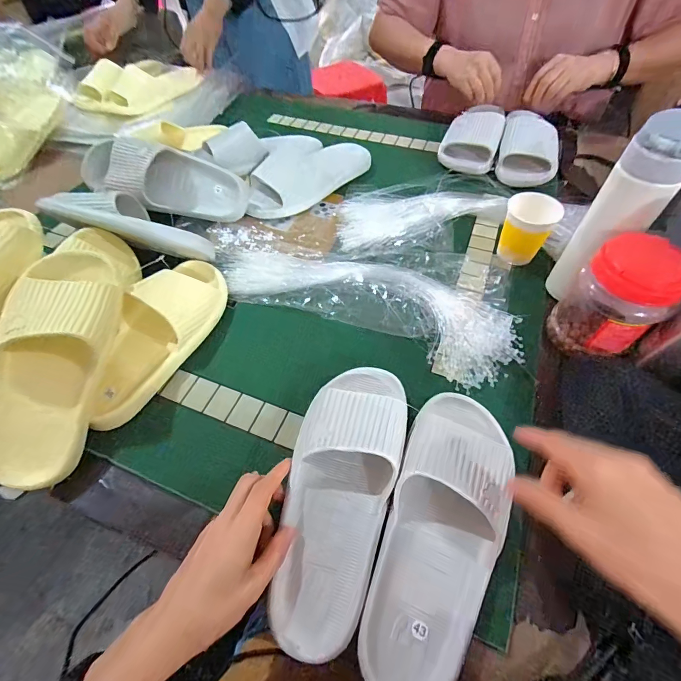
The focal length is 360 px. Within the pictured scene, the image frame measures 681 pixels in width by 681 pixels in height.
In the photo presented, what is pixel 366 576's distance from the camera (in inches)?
12.54

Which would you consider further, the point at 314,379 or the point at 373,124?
the point at 373,124

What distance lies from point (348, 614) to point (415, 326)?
321 millimetres

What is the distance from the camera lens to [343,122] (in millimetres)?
830

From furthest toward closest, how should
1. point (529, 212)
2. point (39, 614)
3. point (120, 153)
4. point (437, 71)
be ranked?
1. point (39, 614)
2. point (437, 71)
3. point (120, 153)
4. point (529, 212)

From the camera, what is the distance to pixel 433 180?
65.3 centimetres

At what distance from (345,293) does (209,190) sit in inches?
11.74

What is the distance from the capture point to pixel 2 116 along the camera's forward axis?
2.357ft

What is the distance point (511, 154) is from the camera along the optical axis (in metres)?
0.667

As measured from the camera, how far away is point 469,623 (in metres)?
0.297

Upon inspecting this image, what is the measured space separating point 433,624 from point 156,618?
21.6 centimetres

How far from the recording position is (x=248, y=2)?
0.838 meters

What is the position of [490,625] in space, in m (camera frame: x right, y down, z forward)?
(0.130, 0.248, 0.317)

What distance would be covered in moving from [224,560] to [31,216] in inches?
19.56

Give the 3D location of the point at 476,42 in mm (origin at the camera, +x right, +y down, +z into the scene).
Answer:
(283, -621, 759)

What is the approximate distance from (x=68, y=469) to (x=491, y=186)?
2.427 ft

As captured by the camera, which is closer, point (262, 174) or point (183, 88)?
point (262, 174)

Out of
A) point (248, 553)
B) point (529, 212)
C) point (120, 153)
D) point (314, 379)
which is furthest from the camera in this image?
point (120, 153)

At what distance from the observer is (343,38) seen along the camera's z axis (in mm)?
1850

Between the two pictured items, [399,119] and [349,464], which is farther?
[399,119]

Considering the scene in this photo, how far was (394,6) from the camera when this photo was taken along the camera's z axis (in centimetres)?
78.7

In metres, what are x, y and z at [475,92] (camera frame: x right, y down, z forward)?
(0.273, -0.500, 0.736)

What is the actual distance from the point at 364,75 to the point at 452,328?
138.2 centimetres
